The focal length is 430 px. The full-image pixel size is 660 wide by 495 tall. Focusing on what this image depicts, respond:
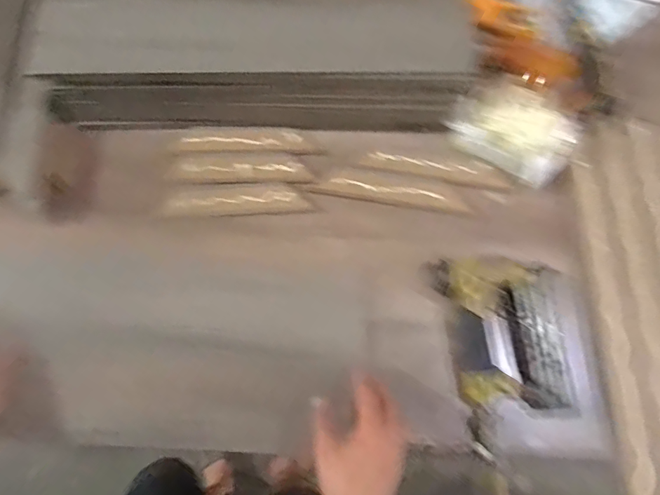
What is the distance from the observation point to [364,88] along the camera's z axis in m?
0.562

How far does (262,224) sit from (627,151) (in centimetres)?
51.3

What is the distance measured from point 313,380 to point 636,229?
1.549ft

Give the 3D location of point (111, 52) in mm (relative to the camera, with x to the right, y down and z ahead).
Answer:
(-274, -245, 499)

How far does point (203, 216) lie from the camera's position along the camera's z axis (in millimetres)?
567

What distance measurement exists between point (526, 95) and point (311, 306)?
1.354 ft

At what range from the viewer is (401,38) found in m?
0.611

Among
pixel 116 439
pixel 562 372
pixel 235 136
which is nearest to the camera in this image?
pixel 116 439

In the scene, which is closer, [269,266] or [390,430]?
[390,430]

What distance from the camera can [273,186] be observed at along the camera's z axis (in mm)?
593

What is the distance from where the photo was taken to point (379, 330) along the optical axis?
0.545 metres

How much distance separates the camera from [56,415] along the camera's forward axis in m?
0.479

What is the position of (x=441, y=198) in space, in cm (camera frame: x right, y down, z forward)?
(15.0, -6.9, 61.6)

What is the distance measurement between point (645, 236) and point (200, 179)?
60.0 centimetres

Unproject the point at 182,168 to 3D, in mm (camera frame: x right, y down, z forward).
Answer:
(-209, -111, 576)

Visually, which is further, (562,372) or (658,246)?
(658,246)

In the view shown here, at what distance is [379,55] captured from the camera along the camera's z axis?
610 mm

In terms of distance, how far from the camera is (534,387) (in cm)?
54.4

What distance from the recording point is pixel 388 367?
531mm

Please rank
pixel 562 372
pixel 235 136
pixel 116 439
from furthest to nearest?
pixel 235 136 > pixel 562 372 > pixel 116 439

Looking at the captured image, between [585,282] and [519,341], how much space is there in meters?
0.125

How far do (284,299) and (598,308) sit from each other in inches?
15.59

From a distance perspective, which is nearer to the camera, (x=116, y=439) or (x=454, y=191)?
(x=116, y=439)
